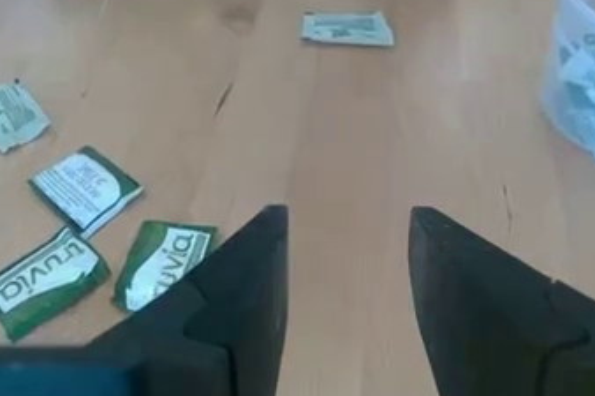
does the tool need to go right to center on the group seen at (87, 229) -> no
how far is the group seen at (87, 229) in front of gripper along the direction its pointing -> 16 centimeters
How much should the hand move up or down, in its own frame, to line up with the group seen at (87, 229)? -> down: 8 centimeters
